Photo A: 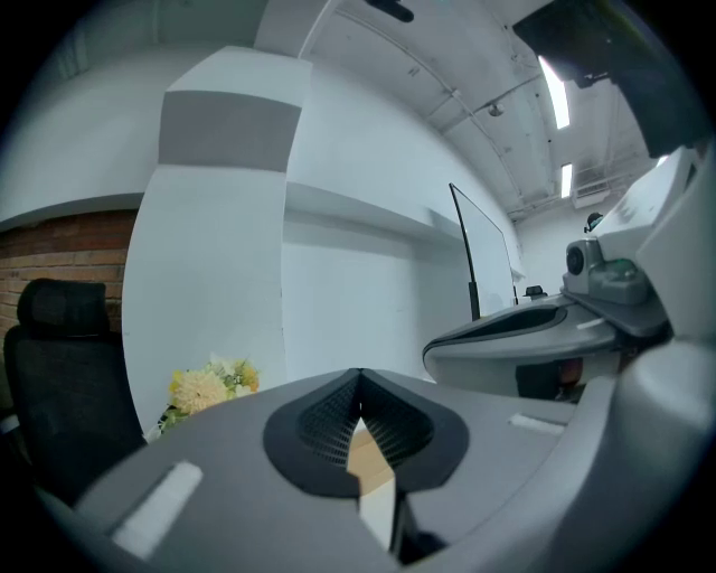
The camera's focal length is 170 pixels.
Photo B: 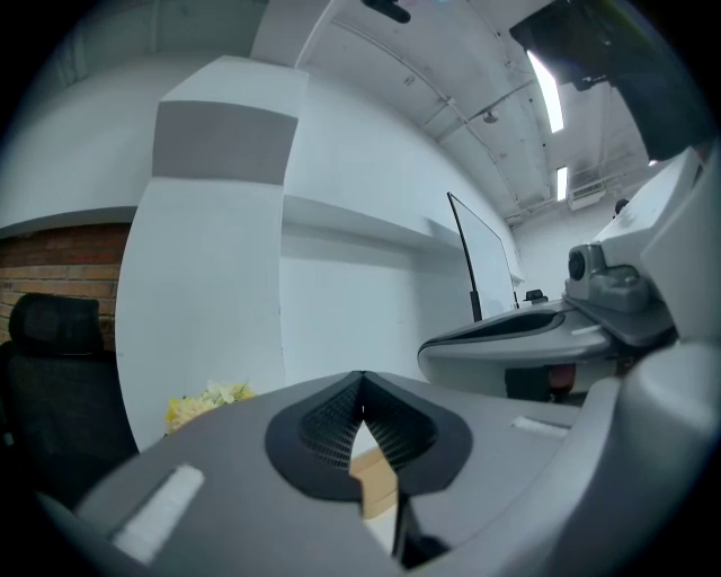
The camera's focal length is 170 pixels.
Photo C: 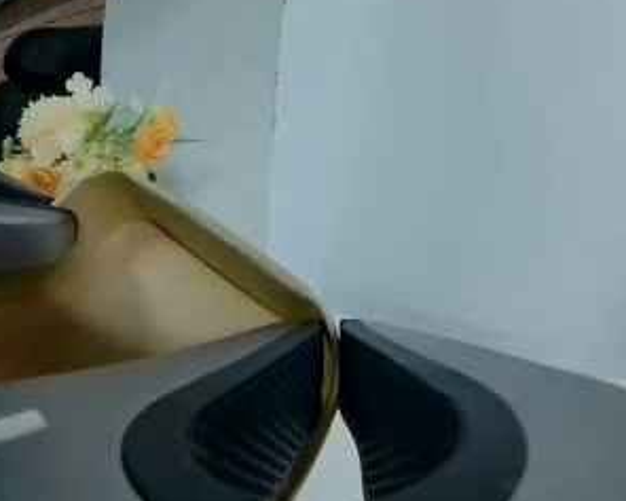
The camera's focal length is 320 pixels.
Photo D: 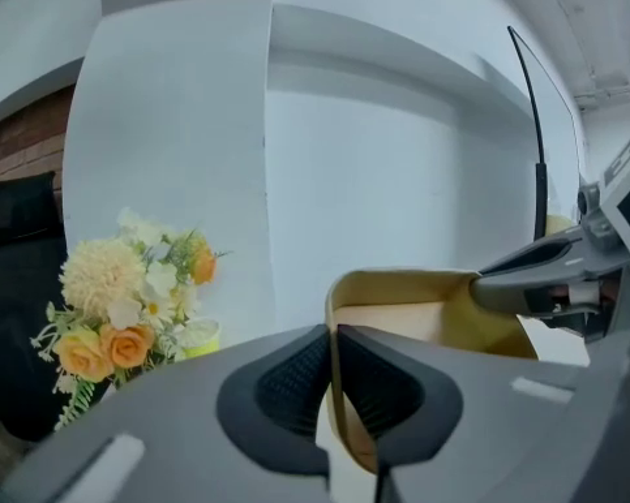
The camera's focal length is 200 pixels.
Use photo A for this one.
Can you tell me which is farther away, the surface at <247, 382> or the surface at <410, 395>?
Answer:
surface at <247, 382>
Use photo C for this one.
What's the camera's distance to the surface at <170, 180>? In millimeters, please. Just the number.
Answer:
447
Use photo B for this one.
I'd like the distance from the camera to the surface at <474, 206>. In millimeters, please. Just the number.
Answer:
1681
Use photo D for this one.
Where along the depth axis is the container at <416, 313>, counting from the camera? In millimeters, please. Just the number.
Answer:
151
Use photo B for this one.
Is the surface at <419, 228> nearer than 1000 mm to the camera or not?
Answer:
yes
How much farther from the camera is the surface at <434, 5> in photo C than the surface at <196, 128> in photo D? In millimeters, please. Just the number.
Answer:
103
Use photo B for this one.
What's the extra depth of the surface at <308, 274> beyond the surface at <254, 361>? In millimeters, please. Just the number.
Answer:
312
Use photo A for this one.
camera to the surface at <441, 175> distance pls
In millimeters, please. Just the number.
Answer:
1136
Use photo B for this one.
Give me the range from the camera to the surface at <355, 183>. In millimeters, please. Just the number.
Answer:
643
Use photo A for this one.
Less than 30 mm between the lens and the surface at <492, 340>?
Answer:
no
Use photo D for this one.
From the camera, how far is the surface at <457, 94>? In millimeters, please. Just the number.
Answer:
533
